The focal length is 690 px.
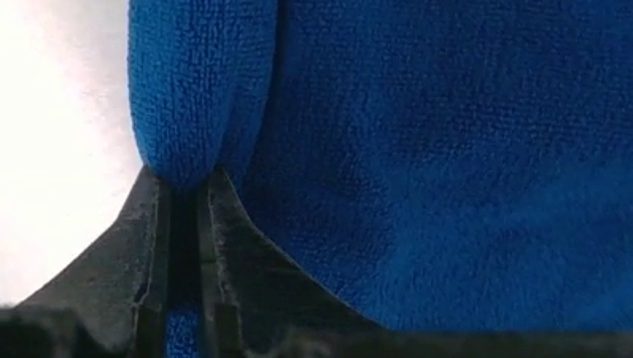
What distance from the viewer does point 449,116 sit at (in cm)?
14.8

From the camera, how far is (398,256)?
160 millimetres

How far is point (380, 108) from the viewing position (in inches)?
5.78

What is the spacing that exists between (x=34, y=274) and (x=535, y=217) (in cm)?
11.6

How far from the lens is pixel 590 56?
0.479 ft

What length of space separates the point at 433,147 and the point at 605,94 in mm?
35

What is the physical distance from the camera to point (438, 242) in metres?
0.16

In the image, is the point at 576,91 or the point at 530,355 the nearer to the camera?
the point at 530,355

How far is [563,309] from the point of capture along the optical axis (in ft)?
0.55

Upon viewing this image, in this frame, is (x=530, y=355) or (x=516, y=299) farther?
(x=516, y=299)

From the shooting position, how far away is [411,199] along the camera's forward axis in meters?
0.15

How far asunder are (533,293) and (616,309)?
19 millimetres

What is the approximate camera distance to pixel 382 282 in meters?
0.16

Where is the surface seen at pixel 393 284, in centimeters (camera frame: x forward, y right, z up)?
(16.3, 1.6, -2.3)

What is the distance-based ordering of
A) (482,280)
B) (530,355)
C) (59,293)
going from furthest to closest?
(482,280) → (59,293) → (530,355)

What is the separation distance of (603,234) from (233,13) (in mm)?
95

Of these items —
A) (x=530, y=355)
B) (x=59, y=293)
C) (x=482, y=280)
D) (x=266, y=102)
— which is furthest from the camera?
(x=482, y=280)

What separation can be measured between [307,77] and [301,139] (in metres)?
0.01

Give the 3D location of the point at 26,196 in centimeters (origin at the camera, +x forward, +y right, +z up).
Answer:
(15.5, -6.9, -0.5)

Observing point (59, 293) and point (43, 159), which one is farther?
point (43, 159)

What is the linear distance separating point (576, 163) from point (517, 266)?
27mm

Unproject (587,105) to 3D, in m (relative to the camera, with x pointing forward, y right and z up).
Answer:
(0.148, 0.053, 0.015)

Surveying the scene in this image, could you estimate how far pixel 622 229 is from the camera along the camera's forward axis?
0.16 metres
